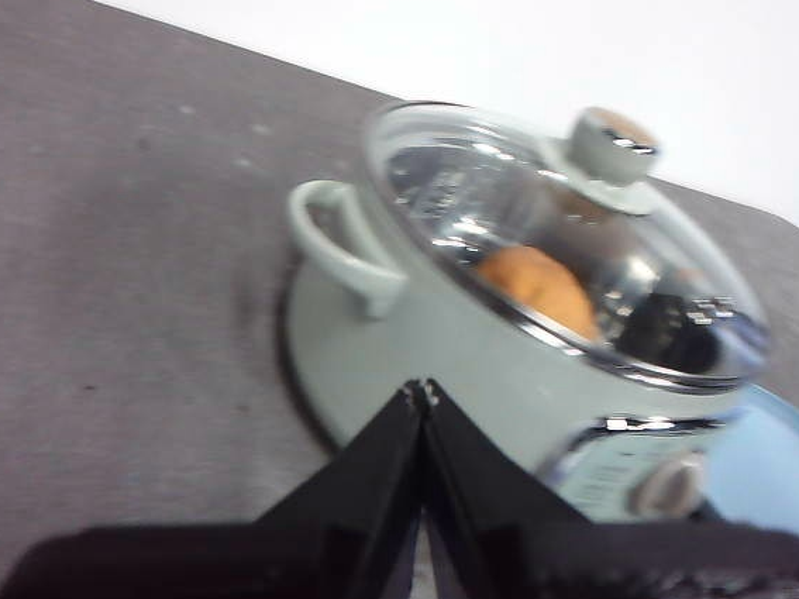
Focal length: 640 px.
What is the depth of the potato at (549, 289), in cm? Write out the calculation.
True size ~ 6.9 cm
Edge pixels: (494, 255), (595, 318)
Size in the image = sqrt((595 - 494)**2 + (318 - 255)**2) = 119 px
Distance = focal length * true size / size in the image = 640 * 6.9 / 119 = 37.1 cm
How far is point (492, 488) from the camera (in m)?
0.086
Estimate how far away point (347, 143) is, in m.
0.643
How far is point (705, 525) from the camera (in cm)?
5.8
